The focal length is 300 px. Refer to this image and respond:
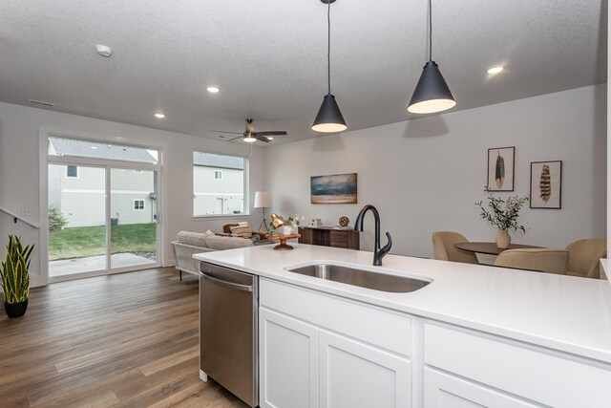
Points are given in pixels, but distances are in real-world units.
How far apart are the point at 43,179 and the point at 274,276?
5.05 m

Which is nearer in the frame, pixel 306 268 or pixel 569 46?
pixel 306 268

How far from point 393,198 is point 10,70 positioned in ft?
18.2

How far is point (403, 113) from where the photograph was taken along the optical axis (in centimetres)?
491

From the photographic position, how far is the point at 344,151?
634 centimetres

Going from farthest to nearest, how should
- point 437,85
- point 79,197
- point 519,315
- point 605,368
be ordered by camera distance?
1. point 79,197
2. point 437,85
3. point 519,315
4. point 605,368

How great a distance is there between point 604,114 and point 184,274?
21.4ft

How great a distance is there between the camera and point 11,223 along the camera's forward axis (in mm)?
4465

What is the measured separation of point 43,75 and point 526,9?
4750 millimetres

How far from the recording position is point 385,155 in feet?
18.7

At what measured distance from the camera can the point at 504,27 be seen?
2.49 meters

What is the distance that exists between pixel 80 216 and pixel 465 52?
6041mm

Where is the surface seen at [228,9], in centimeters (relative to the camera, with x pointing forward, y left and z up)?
(226, 58, 146)

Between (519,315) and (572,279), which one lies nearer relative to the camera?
(519,315)

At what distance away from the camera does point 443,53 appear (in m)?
2.91

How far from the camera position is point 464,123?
4.70 metres

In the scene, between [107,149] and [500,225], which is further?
[107,149]

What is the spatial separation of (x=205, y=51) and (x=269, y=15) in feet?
2.81

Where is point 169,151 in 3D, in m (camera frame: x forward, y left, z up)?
(6.15, 2.79, 1.08)

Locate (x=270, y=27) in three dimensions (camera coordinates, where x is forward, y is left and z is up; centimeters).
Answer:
(249, 29, 147)

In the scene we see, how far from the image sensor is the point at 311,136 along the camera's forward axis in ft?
21.9

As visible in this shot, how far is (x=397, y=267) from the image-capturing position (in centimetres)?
177

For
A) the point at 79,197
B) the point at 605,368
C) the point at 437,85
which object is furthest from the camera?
the point at 79,197
